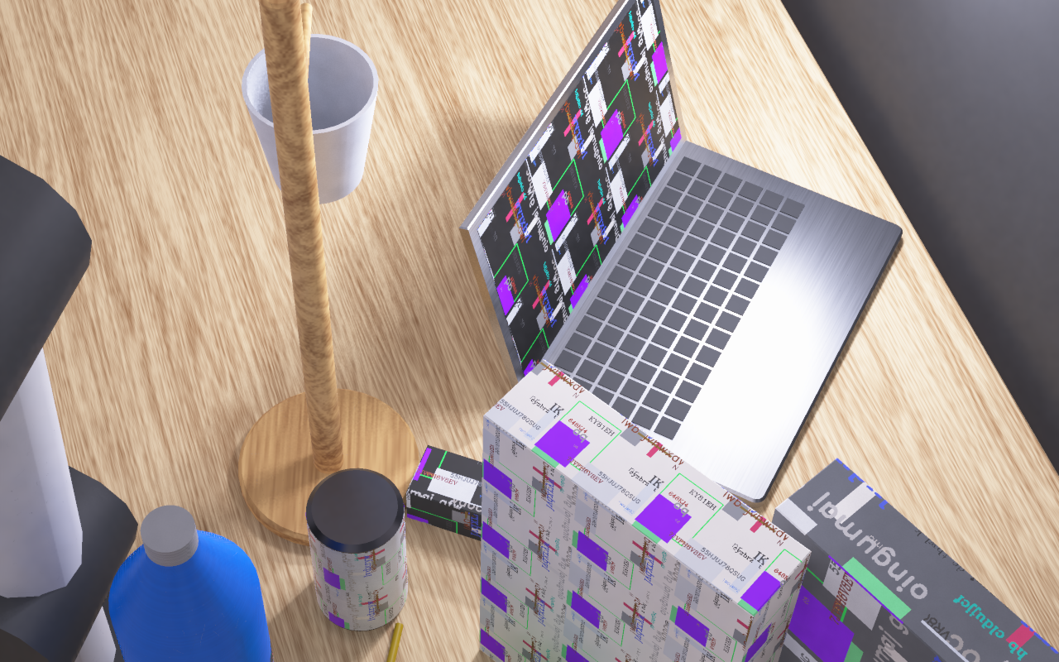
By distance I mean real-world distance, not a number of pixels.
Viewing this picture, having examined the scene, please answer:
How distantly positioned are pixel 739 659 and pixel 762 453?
0.38 m

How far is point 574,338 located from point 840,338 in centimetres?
21.1

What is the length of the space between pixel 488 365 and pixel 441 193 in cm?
18.0

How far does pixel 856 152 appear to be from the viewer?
1640 millimetres

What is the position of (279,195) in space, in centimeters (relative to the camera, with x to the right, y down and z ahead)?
(-20.9, -11.3, 159.3)

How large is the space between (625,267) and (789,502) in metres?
0.47

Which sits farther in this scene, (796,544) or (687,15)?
(687,15)

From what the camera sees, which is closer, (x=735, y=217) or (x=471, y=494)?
(x=471, y=494)

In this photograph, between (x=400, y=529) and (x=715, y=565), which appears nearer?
(x=715, y=565)

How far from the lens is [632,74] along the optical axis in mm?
1507

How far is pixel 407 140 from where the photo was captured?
5.358 feet

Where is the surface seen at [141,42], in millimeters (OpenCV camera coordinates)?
(-345, -256, 1691)

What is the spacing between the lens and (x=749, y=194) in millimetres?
1592

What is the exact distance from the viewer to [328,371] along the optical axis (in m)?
1.32

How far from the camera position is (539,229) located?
1.43 meters

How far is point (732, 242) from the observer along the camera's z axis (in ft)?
5.13

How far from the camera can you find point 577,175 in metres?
1.46
